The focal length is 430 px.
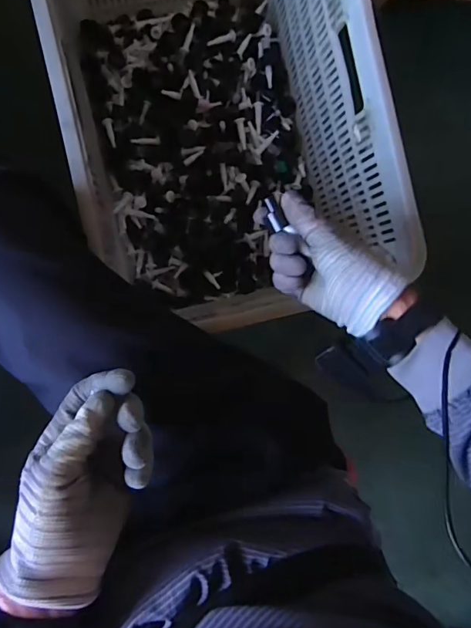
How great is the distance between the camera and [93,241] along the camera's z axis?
0.52 meters

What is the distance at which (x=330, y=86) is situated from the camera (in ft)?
2.20

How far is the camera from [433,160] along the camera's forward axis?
4.130ft

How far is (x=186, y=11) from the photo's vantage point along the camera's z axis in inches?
31.13

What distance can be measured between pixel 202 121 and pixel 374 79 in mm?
340

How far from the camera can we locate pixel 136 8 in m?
0.77

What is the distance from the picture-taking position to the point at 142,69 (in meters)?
0.77

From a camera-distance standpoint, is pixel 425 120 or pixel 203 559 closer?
pixel 203 559

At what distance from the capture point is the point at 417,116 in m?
1.21

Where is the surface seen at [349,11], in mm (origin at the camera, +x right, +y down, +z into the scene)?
(150, -406, 573)

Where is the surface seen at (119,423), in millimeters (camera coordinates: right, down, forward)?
(-83, 76, 303)

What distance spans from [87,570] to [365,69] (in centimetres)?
63.1

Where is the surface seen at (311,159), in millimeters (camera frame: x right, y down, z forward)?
(138, -292, 811)

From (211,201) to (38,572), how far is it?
26.57 inches

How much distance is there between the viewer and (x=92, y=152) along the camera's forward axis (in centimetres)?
76.8

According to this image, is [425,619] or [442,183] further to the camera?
[442,183]

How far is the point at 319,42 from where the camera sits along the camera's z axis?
0.66m

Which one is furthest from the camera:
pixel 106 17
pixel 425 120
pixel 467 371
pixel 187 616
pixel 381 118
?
pixel 425 120

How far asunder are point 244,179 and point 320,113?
0.18 metres

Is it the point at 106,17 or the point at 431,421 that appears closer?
the point at 431,421

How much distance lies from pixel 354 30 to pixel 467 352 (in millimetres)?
453

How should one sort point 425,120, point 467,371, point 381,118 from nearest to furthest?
point 467,371, point 381,118, point 425,120

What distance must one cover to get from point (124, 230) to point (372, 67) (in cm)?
47.9
